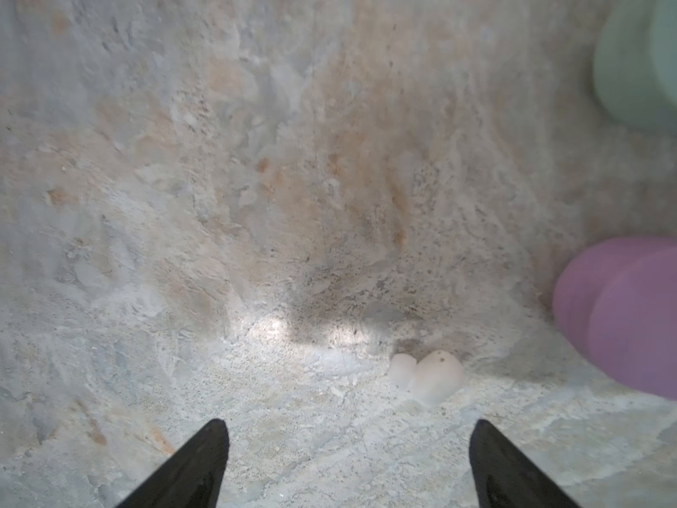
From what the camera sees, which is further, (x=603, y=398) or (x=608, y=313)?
(x=603, y=398)

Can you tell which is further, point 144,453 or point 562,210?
point 144,453

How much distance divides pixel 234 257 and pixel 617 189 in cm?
13.6

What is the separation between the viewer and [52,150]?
0.395ft

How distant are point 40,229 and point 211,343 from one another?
0.09m

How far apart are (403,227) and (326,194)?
0.03 metres

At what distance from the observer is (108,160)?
117 millimetres

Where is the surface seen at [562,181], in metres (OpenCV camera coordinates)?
(0.073, -0.022, 0.092)

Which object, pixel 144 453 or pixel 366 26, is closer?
pixel 366 26

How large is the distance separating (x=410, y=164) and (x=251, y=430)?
0.14 metres

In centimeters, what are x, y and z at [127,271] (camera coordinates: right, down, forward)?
(-9.3, 0.8, 12.8)

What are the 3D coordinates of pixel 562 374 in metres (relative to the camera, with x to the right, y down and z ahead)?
(0.087, 0.044, 0.106)

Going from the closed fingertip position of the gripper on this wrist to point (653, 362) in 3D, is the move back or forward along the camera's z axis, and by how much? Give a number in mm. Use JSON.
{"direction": "back", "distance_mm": 18}

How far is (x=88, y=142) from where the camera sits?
117mm

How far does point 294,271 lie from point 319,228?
1.9cm

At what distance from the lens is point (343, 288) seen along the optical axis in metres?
0.11

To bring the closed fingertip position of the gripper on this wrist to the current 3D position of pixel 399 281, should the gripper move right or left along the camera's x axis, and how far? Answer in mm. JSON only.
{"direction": "right", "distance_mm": 21}

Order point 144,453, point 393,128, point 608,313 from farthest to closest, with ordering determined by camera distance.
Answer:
point 144,453, point 393,128, point 608,313

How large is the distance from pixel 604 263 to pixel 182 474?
125mm

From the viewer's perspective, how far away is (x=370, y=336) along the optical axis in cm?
11.6

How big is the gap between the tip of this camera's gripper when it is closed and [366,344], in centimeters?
3.3

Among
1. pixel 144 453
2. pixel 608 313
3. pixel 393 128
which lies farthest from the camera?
pixel 144 453

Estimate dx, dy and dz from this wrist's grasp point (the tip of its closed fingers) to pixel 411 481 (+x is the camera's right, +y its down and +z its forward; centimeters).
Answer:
(3.2, 4.5, 3.7)

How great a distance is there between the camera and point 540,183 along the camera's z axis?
3.65 inches

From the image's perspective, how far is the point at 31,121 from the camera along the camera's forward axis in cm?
11.9

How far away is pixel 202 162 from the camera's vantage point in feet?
0.36

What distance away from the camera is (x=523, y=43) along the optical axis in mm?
86
